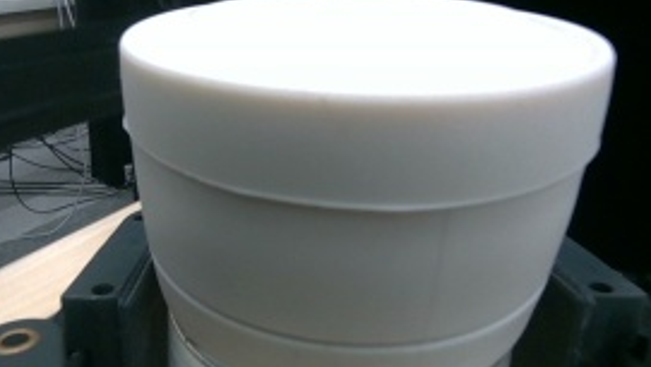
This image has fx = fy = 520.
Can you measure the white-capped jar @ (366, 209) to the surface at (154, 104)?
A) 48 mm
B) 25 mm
B
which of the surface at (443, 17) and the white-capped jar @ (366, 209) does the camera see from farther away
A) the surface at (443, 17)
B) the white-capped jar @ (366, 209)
A
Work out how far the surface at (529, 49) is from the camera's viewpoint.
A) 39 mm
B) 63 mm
B
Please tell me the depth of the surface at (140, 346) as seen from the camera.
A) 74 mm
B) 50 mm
A
